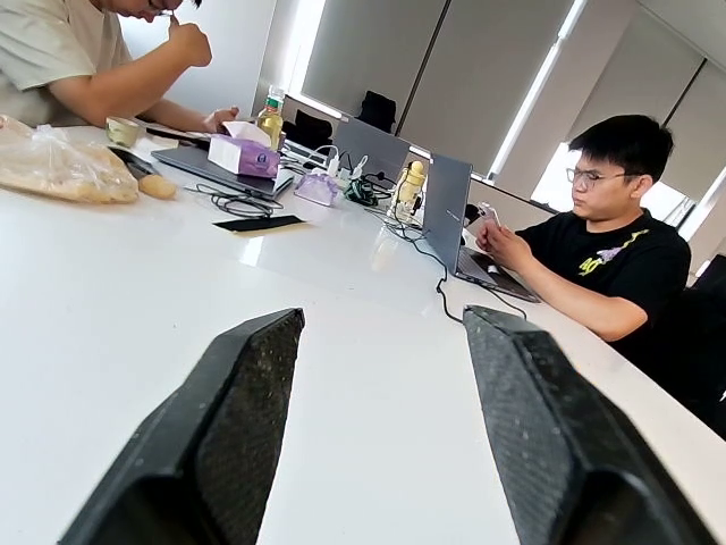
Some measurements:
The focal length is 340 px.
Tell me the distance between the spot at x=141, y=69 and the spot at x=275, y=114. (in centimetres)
about 27.2 cm
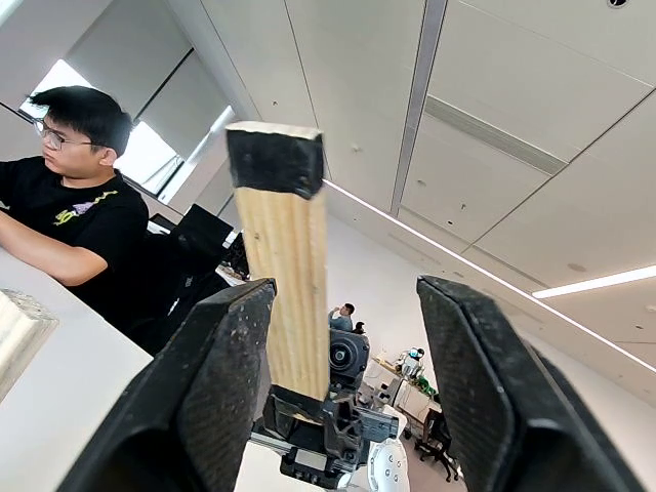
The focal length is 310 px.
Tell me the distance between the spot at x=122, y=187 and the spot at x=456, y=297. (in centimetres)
about 122.4 cm
